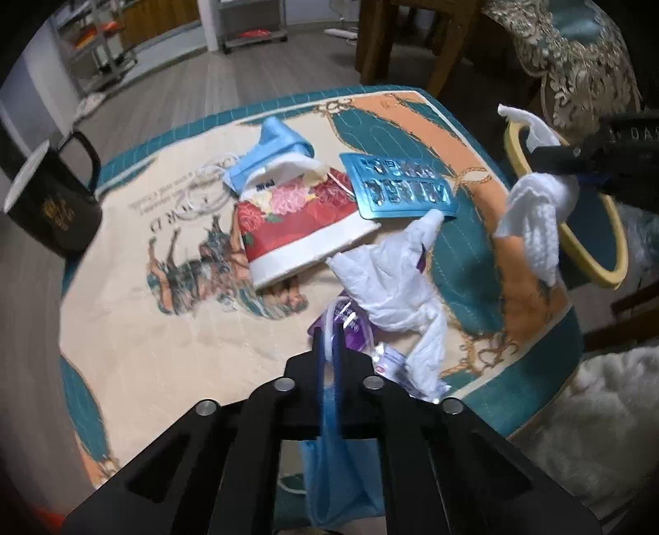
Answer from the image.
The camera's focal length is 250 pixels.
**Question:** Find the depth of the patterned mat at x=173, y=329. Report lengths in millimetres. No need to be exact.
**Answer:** 154 millimetres

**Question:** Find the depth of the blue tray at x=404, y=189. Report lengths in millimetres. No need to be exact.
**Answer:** 184 millimetres

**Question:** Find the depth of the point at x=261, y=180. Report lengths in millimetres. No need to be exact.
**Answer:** 162 millimetres

